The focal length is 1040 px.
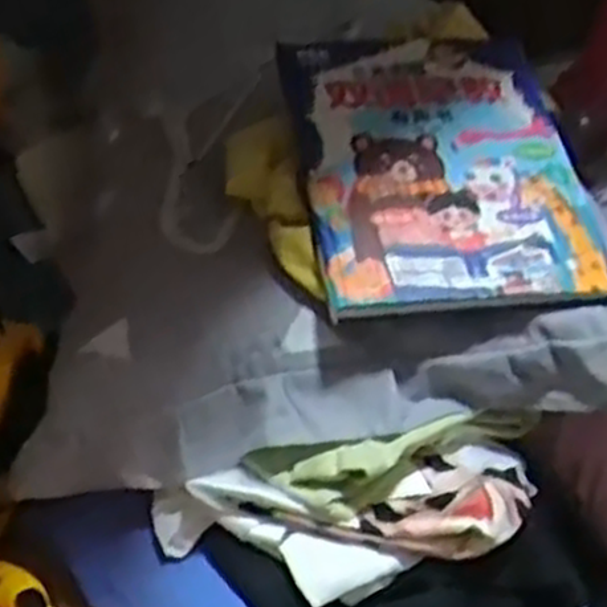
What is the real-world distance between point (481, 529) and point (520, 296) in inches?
6.05

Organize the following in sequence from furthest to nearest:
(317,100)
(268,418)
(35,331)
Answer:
(35,331), (317,100), (268,418)

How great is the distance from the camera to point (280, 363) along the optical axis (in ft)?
2.318

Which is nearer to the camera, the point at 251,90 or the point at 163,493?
the point at 163,493

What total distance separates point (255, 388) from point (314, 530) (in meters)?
0.105

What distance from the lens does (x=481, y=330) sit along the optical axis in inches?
27.22

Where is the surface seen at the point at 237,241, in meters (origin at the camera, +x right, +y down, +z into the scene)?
(-0.047, -0.043, 0.738)

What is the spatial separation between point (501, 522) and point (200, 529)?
0.687 ft

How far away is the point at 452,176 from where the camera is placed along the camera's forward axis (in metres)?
0.753

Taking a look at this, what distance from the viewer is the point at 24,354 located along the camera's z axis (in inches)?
34.54

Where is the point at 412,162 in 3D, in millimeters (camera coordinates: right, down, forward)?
(77, -99, 758)

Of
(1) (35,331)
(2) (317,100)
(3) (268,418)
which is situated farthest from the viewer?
(1) (35,331)

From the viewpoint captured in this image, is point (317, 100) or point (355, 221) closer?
point (355, 221)

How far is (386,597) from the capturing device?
0.651 metres

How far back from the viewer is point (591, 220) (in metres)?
0.742

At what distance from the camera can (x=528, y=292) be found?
0.679 m

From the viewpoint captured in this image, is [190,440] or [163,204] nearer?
[190,440]

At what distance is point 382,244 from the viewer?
2.290 feet

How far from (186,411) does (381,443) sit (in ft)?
0.466

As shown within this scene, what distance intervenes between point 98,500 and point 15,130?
689 mm

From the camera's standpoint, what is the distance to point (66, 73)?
1.299m

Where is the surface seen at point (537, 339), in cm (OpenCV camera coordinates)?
(15.3, 2.5, 68.8)

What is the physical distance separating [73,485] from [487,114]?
414mm
